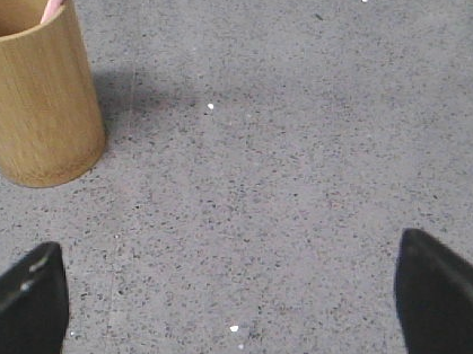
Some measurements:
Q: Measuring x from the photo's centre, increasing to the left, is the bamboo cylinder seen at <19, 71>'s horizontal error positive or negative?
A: positive
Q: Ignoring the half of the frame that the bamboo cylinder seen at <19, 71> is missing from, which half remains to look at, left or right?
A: left
